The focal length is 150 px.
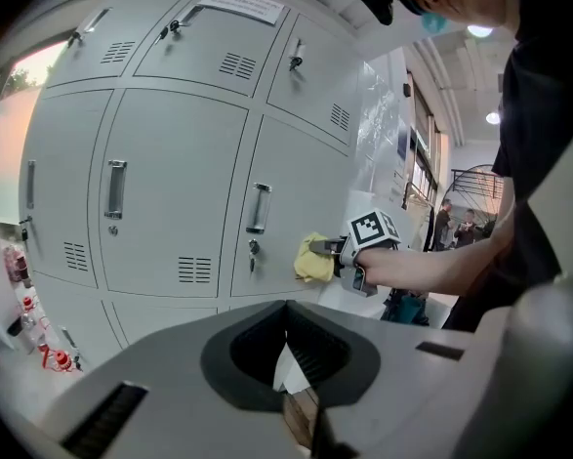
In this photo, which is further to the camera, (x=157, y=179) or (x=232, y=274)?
(x=232, y=274)

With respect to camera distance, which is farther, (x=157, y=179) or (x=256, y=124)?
(x=256, y=124)

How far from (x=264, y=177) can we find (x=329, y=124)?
0.784 feet

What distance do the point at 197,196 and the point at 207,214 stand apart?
38mm

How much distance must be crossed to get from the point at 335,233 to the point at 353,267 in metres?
0.185

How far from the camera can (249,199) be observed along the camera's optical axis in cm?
29.5

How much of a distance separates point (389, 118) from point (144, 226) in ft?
3.417

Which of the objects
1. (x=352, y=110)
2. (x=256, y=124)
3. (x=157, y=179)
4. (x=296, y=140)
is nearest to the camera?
(x=157, y=179)

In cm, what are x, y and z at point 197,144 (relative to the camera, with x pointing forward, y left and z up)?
(22.3, 16.2, 15.8)

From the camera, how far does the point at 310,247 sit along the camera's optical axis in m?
0.367

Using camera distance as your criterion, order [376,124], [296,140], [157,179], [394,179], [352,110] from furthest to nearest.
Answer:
[394,179] → [376,124] → [352,110] → [296,140] → [157,179]

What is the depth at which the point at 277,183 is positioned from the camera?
31.5 centimetres

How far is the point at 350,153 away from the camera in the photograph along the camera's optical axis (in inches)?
15.51

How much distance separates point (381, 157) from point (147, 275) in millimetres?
919

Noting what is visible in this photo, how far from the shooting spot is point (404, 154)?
1.315 metres

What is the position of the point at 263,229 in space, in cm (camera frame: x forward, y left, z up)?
(32.5, 5.2, -0.1)

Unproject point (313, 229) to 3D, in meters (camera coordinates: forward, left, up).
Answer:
(0.393, -0.074, 0.001)

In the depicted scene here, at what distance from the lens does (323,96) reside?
0.310 metres

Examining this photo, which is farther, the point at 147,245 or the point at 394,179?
the point at 394,179

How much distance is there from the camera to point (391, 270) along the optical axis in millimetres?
225

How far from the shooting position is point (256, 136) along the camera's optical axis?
0.269 metres

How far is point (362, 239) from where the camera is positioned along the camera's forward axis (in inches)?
9.94

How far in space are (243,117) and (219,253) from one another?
285 millimetres
